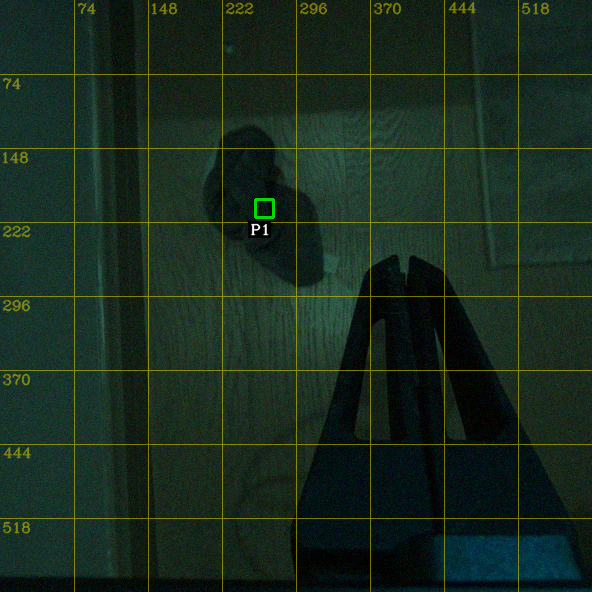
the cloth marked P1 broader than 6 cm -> yes
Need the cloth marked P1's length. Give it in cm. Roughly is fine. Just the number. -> 18
